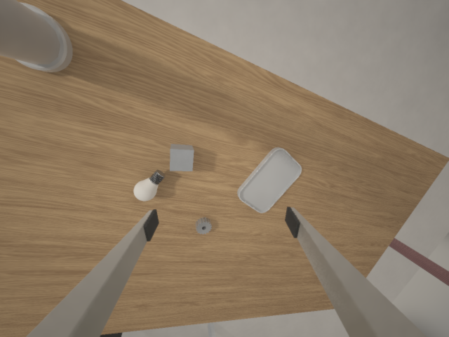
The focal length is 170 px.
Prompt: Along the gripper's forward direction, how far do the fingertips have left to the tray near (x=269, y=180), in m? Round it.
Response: About 0.34 m, forward only.

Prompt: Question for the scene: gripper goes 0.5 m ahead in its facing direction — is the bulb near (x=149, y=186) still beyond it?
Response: No

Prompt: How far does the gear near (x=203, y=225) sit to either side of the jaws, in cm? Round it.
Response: Close to 5 cm to the left.

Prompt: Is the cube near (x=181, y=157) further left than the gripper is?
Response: Yes

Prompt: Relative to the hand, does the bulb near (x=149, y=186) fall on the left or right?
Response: That's left.

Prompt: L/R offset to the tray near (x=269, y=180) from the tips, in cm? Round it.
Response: Just about 14 cm to the right.

